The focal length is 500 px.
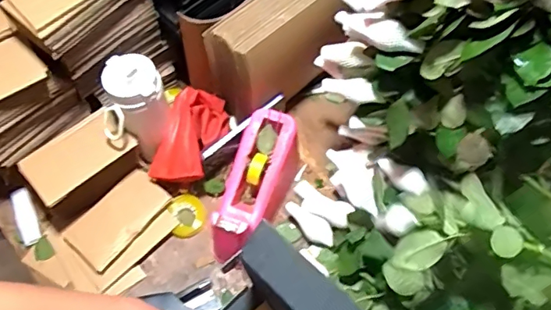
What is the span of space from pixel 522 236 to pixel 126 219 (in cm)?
52.0

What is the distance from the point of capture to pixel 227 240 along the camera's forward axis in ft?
2.092

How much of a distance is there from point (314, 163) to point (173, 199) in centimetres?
22.1

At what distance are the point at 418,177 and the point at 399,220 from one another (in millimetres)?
100

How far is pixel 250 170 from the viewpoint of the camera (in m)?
0.676

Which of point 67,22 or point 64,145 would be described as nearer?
point 67,22

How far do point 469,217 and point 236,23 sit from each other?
363 millimetres

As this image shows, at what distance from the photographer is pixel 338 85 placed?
2.094ft

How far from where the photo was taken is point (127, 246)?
0.703 meters

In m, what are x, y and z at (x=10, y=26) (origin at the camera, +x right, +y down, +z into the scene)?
(-0.339, -0.165, 0.629)

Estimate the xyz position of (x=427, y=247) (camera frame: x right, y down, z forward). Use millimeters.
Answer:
(147, 89, 495)

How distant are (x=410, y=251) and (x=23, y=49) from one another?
1.743 feet

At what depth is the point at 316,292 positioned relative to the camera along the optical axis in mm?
496

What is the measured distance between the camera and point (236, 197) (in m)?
0.711

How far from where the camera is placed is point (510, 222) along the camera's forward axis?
48.2 centimetres

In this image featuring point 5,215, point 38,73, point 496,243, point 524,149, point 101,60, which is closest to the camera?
point 496,243

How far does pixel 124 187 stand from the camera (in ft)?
2.436

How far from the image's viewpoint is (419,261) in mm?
500

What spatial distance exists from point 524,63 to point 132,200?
54.0 centimetres

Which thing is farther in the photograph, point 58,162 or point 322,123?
point 322,123

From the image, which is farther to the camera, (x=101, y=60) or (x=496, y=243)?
(x=101, y=60)

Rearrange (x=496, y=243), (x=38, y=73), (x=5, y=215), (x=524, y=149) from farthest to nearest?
(x=5, y=215), (x=38, y=73), (x=524, y=149), (x=496, y=243)

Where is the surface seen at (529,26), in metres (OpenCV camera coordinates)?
(0.238, -0.121, 0.474)
